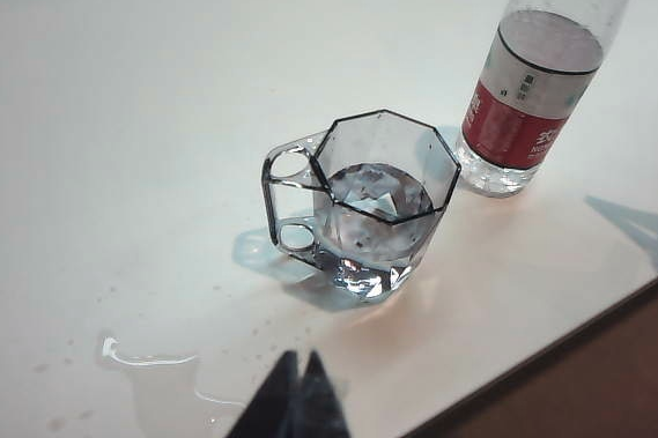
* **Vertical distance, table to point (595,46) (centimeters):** 14.5
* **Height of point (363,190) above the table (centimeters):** 5.0
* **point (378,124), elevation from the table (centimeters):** 9.6
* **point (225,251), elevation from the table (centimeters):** 0.0
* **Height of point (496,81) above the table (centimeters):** 9.9
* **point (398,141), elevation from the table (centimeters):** 8.6
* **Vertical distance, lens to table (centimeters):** 31.8
